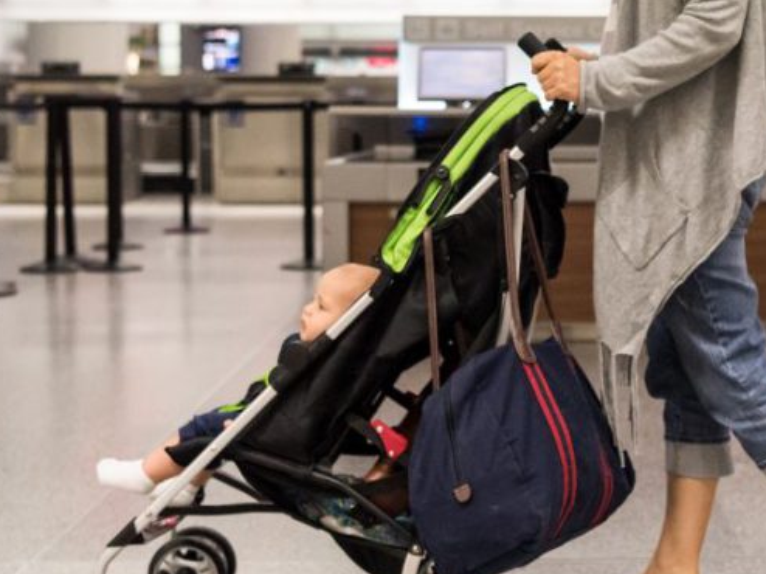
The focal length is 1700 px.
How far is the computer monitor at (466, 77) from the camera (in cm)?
686.7
